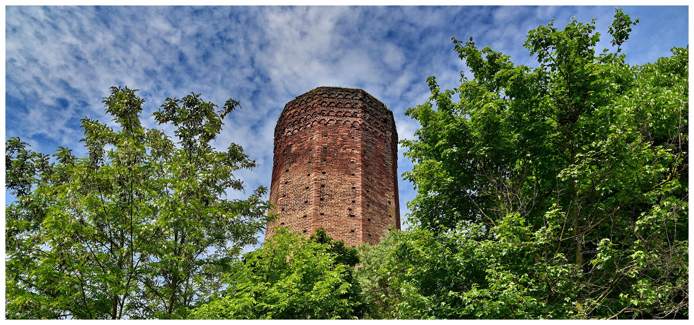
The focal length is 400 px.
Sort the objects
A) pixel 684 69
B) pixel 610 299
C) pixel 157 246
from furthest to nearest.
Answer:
pixel 684 69
pixel 157 246
pixel 610 299

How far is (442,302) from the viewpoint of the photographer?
26.1ft

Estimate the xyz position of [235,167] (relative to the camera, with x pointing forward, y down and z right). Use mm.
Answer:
(11570, 143, -3254)

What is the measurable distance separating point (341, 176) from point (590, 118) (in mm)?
13207

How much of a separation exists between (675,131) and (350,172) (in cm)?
1376

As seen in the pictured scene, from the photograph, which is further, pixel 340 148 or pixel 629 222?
pixel 340 148

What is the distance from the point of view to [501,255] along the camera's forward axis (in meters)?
7.96

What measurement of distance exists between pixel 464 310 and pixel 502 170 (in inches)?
148

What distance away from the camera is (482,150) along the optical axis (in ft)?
29.4

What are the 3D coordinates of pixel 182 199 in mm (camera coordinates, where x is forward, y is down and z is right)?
(9930, 922, -4127)

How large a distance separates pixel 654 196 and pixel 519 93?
135 inches

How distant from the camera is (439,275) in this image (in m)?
8.77

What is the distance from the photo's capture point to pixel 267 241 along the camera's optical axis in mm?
12102

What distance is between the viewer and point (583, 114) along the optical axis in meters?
8.77

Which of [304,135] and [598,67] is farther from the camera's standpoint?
[304,135]

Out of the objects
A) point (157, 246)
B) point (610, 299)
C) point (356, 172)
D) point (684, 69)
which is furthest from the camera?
point (356, 172)

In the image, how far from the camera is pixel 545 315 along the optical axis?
7449 millimetres

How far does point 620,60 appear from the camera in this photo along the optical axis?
11844mm

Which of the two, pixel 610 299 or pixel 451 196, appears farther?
pixel 451 196

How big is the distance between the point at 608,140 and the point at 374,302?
8.95 metres

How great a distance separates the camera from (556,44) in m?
8.90

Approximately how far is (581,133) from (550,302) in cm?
374

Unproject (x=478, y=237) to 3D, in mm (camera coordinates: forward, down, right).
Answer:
(9406, 1785, 3127)
